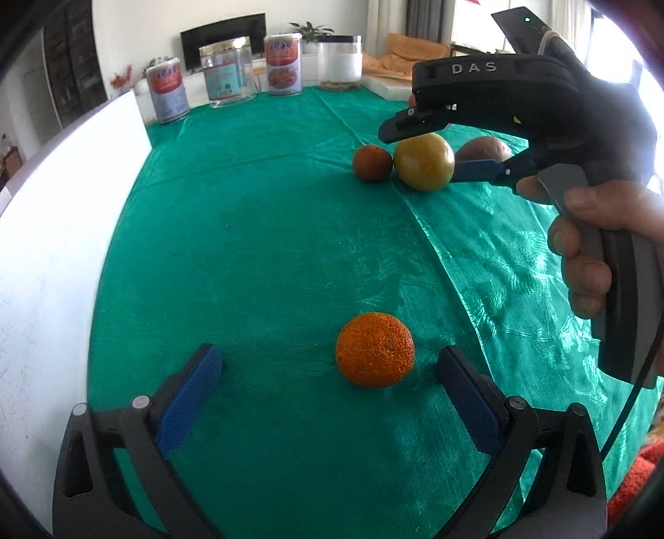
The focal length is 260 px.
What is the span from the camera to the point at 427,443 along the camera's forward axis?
8.8 centimetres

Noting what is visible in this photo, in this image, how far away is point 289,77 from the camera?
34.1cm

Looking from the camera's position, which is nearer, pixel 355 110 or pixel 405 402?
pixel 405 402

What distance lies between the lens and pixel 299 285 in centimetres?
13.8

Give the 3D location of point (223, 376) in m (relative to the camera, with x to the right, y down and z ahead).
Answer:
(-0.049, 0.048, 0.107)

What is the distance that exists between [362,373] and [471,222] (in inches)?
5.74

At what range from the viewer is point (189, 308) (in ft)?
0.419

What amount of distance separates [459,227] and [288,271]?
124 millimetres

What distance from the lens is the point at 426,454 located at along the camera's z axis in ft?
0.279

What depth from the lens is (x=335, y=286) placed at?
13.7 centimetres

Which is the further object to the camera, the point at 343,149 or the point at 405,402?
the point at 343,149

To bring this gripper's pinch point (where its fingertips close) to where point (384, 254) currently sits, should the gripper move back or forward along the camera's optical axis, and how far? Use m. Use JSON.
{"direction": "forward", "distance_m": 0.020}

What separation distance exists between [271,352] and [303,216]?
0.095m

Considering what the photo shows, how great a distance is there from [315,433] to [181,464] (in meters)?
0.066

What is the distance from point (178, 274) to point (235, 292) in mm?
44

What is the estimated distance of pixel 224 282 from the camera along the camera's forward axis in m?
0.138

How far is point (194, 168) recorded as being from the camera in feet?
0.717

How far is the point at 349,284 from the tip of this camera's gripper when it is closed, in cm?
3.2

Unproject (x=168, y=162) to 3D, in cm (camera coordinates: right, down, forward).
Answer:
(-18.6, -13.0, 23.4)

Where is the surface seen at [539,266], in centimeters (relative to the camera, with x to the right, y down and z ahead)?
(16.0, -0.6, 14.6)

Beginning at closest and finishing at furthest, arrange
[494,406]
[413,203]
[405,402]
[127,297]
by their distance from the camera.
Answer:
[494,406]
[405,402]
[127,297]
[413,203]

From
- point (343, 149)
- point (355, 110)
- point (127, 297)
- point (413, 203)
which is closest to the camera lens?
point (127, 297)

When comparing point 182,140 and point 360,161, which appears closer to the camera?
point 360,161

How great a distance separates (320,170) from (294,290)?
120 mm

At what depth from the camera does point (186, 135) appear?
281 millimetres

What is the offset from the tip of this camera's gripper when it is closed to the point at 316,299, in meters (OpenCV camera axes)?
(-0.006, -0.022, 0.002)

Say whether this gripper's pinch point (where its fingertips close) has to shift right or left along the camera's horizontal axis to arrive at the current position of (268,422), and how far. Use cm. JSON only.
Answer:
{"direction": "left", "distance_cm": 2.6}
